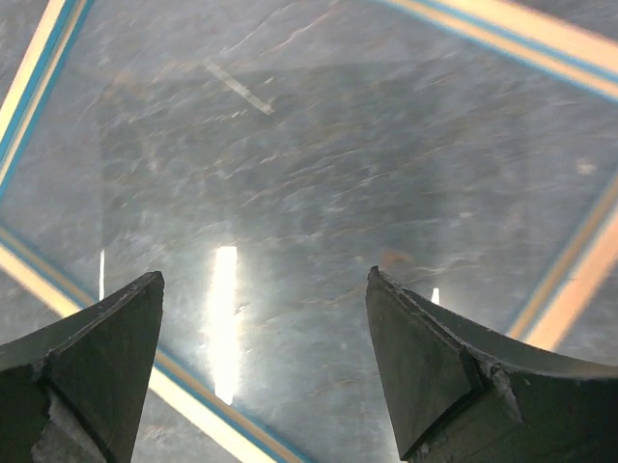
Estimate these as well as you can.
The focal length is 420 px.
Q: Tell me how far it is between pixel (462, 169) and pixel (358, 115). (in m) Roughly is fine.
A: 0.08
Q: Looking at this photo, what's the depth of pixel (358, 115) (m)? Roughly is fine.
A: 0.29
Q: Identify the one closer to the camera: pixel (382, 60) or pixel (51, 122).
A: pixel (382, 60)
